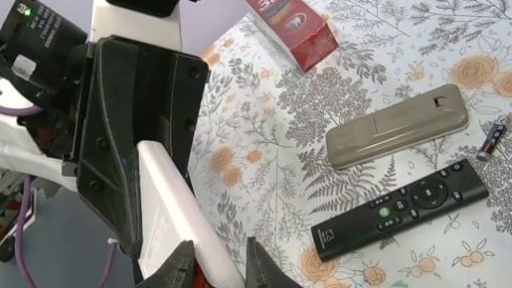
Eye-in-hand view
From the wrist camera, does the black remote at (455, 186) show up left or right of the gripper? -> right
Along the gripper's forward direction, how far do the fingertips have left to the black remote? Round it. -> 14 cm
